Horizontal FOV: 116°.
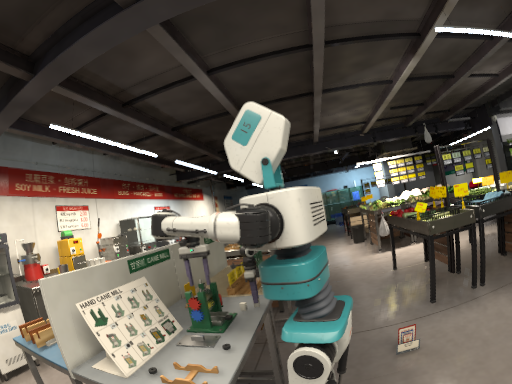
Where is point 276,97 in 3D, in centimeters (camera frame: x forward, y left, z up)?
(311.5, -26.6, 122.5)

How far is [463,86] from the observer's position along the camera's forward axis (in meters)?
3.003

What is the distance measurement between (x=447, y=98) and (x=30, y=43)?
5852 millimetres

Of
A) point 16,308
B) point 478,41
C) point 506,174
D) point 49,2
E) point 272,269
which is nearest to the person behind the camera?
point 272,269

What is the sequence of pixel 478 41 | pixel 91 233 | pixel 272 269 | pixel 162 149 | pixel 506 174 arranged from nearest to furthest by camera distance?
pixel 272 269 < pixel 478 41 < pixel 506 174 < pixel 91 233 < pixel 162 149

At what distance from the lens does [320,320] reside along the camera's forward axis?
2.347 feet

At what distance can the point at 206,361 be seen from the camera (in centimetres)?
71.8

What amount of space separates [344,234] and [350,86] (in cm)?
580.6

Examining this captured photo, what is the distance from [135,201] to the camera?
4508 mm

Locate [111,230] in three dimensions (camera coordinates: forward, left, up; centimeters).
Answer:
(371.8, 241.4, -64.3)

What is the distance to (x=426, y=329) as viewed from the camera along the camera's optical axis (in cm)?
157.0

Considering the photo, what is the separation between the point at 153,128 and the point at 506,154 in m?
6.872

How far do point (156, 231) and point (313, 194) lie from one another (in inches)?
19.81

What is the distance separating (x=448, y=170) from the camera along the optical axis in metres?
9.213

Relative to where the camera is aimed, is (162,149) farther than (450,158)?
Yes

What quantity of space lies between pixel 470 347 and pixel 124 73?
3.572 metres

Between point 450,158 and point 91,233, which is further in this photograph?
point 91,233

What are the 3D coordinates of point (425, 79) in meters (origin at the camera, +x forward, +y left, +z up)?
(2.724, -2.360, 1.566)

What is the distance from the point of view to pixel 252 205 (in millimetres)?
636

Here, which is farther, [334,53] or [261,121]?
[334,53]

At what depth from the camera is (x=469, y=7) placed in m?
1.230

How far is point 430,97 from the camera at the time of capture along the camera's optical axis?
3501 mm

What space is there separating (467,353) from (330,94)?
3311mm
